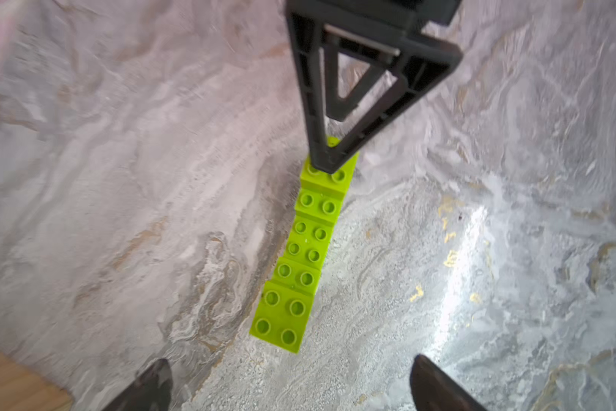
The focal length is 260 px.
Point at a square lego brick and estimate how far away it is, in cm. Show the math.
Pixel: (285, 306)
Edges: (257, 308), (306, 325)
Span in the image = sqrt((306 - 257)**2 + (325 - 308)**2) = 52 px
Real span ~ 3.2 cm
Depth = focal length * real span / span in the image = 260 * 3.2 / 52 = 16.0 cm
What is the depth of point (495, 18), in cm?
24.4
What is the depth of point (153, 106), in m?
0.268
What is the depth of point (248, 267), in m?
0.241
